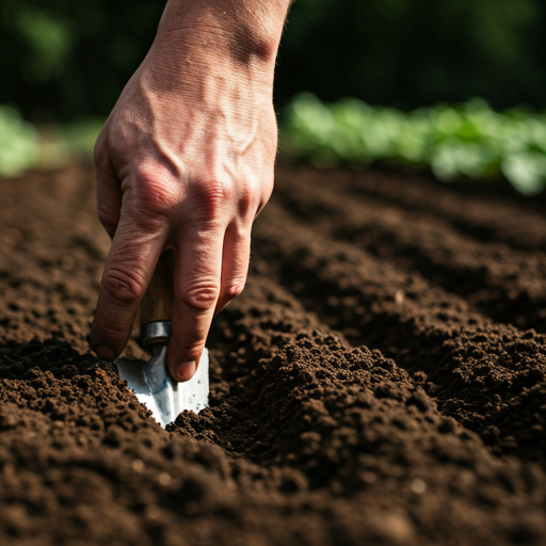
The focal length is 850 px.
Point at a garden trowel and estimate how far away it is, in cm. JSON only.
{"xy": [156, 342], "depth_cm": 53.9}
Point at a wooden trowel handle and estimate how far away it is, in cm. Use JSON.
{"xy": [160, 291], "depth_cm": 53.1}
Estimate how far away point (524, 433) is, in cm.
46.2
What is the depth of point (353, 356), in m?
0.54
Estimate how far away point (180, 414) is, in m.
0.52
